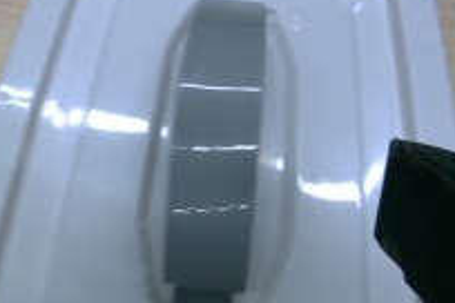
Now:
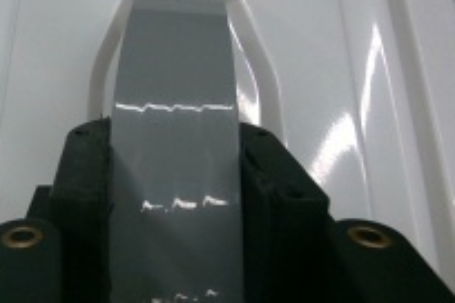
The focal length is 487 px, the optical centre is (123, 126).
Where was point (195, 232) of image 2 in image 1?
moved
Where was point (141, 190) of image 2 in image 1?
moved
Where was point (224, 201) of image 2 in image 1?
moved
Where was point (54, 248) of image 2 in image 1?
on the gripper
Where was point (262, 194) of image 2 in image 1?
on the gripper
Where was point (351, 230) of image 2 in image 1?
on the gripper
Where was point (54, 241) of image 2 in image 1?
on the gripper
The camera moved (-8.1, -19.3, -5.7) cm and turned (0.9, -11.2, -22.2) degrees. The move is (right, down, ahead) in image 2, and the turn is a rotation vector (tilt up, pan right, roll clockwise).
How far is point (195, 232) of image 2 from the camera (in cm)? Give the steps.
Match in image 1: it moved, so can't triangulate
Depth ≈ 8.5 cm
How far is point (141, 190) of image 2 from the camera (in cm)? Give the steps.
Match in image 1: it moved, so can't triangulate
Depth ≈ 8.8 cm
